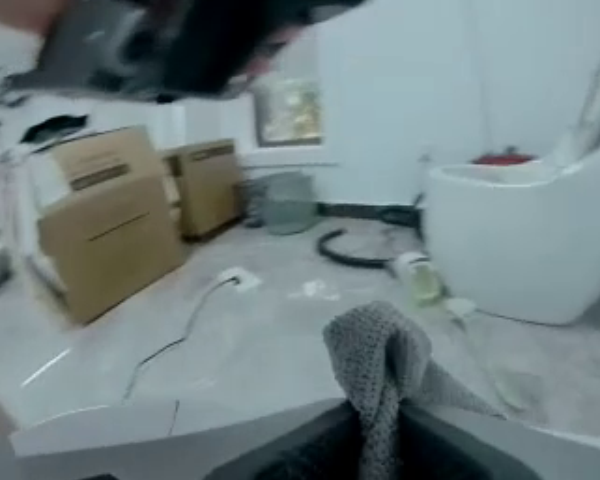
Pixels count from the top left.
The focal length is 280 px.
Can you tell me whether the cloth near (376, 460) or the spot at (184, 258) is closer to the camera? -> the cloth near (376, 460)
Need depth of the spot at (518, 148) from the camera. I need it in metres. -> 1.183 m
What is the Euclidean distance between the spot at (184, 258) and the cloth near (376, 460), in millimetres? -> 1689 mm
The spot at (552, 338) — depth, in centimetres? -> 59.2 cm
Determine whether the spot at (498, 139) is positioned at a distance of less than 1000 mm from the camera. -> no
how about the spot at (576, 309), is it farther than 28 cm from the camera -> yes
